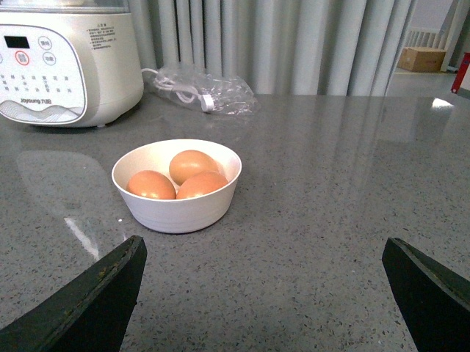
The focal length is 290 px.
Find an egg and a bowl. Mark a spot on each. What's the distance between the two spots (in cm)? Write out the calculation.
Egg: pixel (149, 183), depth ≈ 25.3 cm
Bowl: pixel (192, 214), depth ≈ 23.9 cm
Difference across the image ≈ 4.6 cm
Depth difference = 25.3 - 23.9 = 1.4 cm
Total distance = sqrt(difference across the image^2 + depth difference^2) = sqrt(4.6^2 + 1.4^2) = 4.8 cm
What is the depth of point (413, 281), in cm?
8.4
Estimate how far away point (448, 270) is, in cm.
8.0
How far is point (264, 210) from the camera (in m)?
0.292
